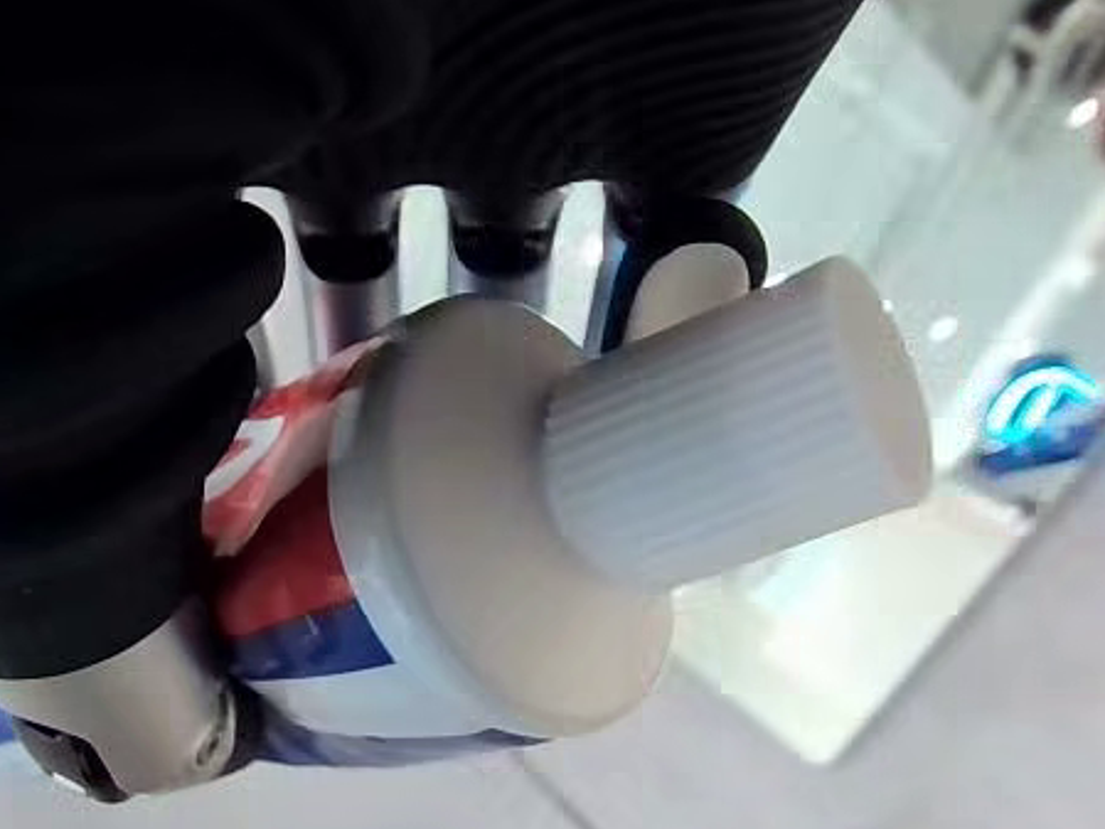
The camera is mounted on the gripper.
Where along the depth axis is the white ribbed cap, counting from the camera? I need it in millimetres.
74 mm.
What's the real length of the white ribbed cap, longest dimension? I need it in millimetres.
41 mm.
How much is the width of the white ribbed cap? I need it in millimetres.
27 mm.
